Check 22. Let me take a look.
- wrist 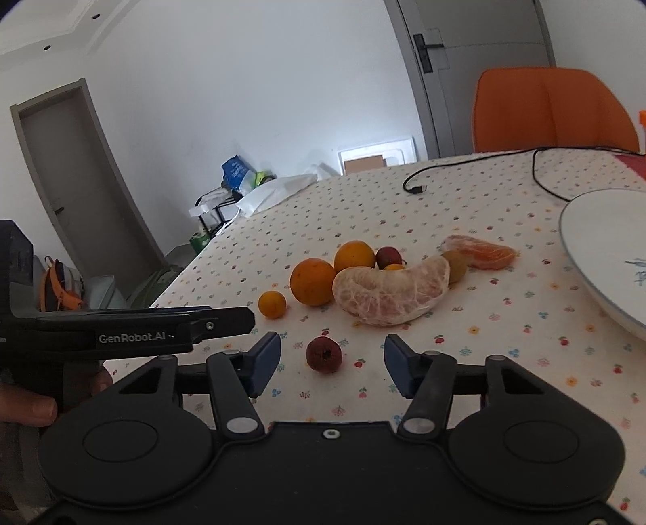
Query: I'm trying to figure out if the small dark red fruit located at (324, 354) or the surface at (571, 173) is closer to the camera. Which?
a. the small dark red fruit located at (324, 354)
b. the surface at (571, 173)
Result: a
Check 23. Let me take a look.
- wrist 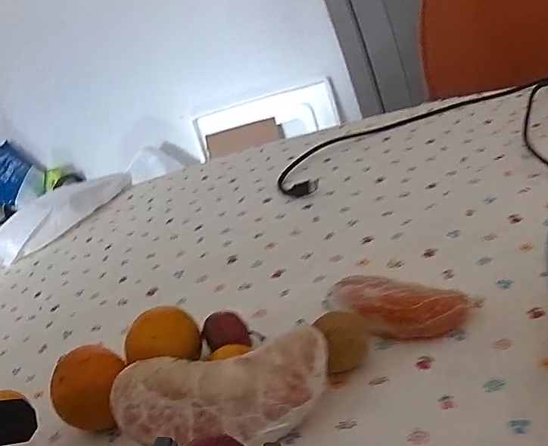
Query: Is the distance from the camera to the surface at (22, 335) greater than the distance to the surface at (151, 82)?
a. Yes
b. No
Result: b
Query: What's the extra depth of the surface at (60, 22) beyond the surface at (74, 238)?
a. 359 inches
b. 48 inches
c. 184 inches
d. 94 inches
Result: b
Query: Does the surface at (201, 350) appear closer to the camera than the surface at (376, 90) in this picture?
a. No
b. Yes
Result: b
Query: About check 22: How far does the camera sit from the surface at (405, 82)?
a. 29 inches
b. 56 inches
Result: b
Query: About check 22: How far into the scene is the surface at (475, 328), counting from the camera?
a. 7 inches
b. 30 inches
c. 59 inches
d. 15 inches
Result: a
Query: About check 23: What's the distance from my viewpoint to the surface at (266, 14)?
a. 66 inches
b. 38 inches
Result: a
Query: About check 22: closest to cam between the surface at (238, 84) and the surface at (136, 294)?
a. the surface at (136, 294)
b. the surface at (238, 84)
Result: b
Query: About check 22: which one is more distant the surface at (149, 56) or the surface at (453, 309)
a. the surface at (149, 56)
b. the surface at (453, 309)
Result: a
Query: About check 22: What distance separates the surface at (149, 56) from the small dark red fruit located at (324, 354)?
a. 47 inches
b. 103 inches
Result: b
